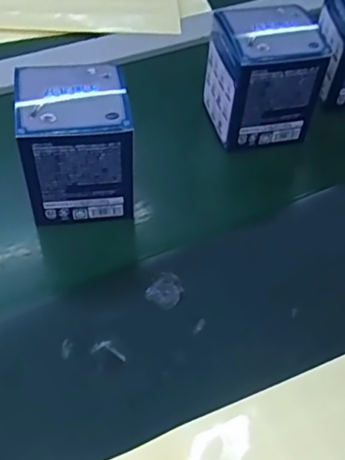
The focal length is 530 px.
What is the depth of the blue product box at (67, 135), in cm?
42.2
